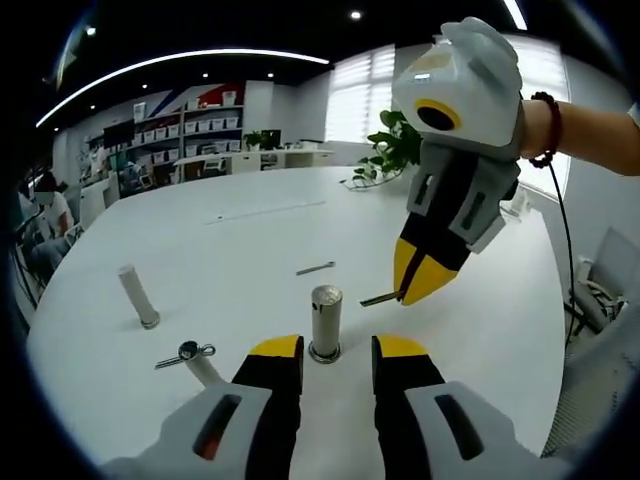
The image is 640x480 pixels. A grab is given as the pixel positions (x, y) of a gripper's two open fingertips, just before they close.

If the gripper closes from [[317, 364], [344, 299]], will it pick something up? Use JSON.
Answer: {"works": true}

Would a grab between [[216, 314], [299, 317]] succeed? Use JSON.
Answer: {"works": false, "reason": "misses"}

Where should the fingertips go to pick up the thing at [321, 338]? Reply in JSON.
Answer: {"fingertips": [[295, 324], [353, 329]]}

